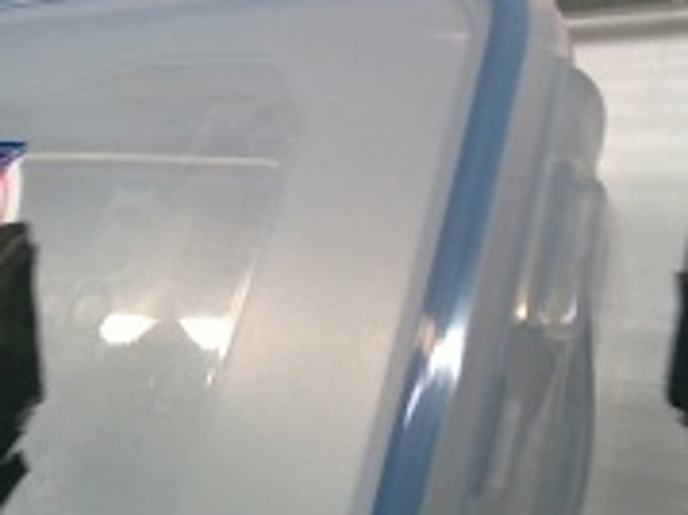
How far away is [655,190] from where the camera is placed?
348 millimetres

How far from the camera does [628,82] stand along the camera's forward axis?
37.6 centimetres

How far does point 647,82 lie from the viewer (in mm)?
373

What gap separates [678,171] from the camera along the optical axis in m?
0.348

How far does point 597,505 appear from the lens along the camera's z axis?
31.2 centimetres

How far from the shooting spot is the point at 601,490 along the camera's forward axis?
1.027 ft

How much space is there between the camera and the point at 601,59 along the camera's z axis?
1.270 feet

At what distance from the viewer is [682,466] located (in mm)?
304

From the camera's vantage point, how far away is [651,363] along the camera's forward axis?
0.320 meters
